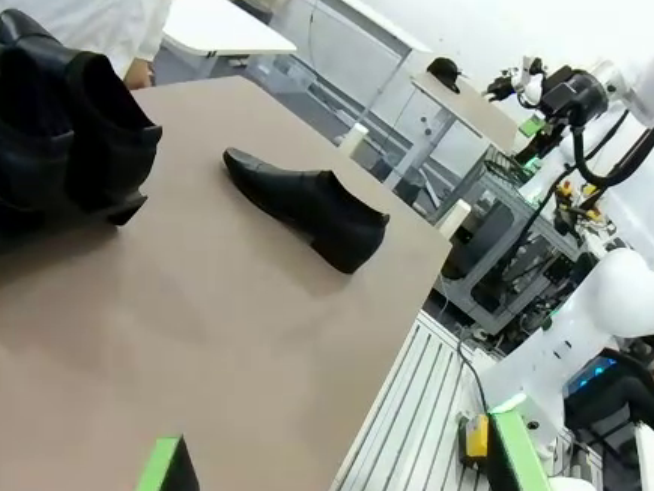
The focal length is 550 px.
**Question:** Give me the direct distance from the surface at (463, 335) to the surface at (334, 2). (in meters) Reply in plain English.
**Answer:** About 2.78m.

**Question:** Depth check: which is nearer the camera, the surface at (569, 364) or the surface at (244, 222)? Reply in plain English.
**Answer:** The surface at (244, 222) is in front.

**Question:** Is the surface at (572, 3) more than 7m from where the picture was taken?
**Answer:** no

